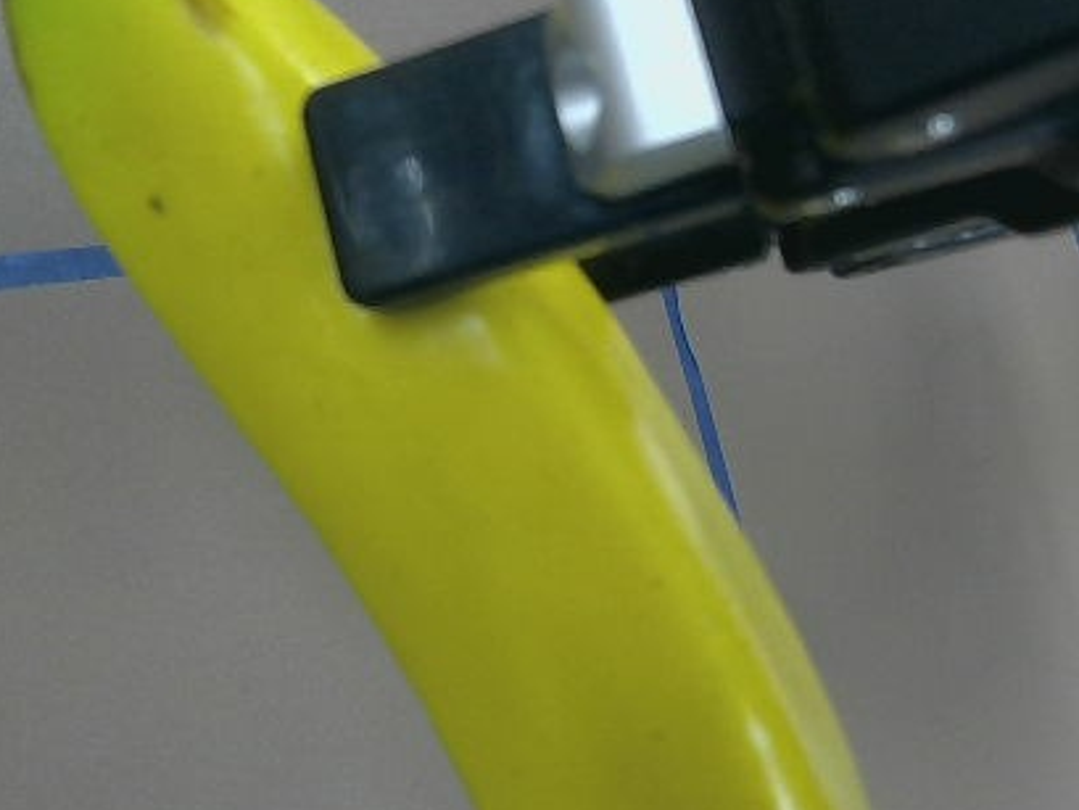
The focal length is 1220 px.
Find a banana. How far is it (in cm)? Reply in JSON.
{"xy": [484, 455], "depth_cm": 12.0}
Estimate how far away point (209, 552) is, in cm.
37.1
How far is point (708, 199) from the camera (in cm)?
10.3
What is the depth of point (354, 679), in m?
0.391
